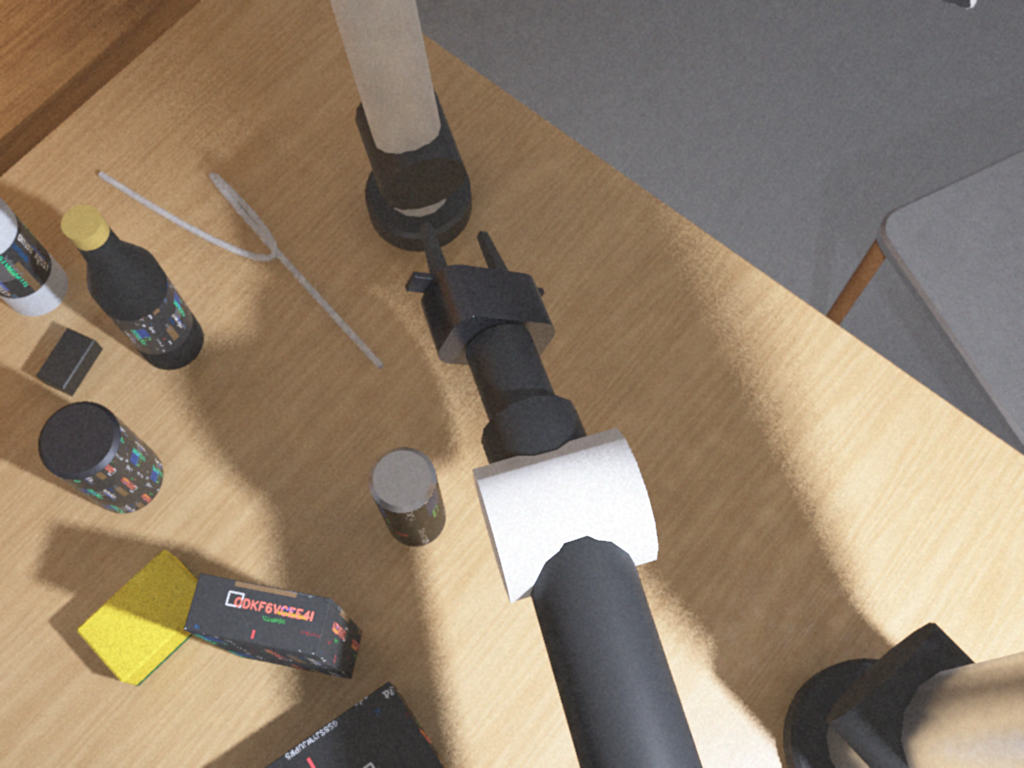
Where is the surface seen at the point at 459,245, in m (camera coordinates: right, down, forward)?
(-0.051, -0.135, 1.071)

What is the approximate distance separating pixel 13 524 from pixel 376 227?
0.425m

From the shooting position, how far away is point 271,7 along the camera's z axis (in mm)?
1171

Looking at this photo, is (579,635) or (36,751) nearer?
(579,635)

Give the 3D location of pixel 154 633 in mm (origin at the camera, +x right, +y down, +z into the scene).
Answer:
(-294, 205, 902)

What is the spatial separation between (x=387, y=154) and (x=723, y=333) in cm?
35.4

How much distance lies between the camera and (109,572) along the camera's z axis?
961 mm

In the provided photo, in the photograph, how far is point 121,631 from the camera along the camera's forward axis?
903mm

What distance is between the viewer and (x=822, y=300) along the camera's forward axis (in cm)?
203.1

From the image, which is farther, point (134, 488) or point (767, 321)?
point (767, 321)

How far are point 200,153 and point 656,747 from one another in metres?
0.775

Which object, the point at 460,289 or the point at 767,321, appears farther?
the point at 767,321

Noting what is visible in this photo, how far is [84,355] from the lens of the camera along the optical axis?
1008 millimetres

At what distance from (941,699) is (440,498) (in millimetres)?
412

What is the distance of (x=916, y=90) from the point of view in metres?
2.190

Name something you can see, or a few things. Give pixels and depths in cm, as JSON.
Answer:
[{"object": "sponge", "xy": [143, 620], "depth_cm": 90.6}, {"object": "block", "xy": [69, 362], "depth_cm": 100.4}]

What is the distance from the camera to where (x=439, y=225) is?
1.039m

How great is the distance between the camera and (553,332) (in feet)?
2.575
